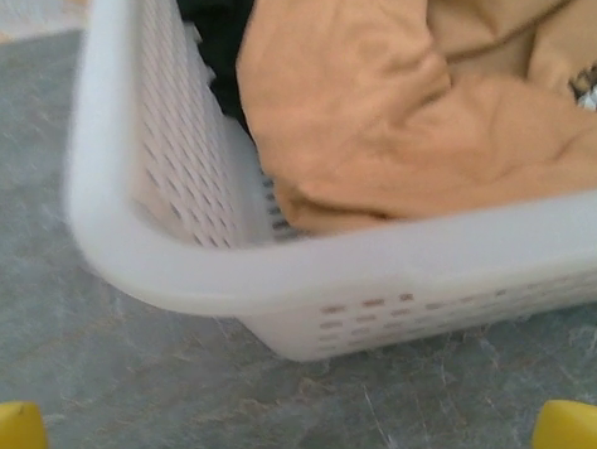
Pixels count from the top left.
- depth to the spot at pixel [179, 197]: 5.7 inches
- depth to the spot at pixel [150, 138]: 5.4 inches
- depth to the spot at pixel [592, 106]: 7.9 inches
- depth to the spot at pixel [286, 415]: 6.8 inches
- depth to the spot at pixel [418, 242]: 3.5 inches
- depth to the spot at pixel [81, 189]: 4.0 inches
